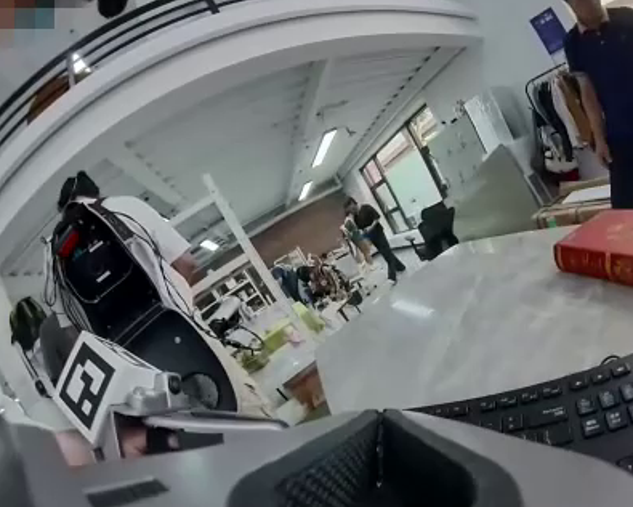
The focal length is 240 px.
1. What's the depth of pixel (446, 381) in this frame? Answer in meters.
0.26 m
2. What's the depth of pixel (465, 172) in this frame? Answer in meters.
2.82 m
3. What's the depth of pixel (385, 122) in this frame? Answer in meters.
4.03 m
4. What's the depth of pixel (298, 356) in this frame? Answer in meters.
1.76 m
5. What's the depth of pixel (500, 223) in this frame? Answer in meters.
2.26 m
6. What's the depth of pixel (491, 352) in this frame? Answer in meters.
0.25 m
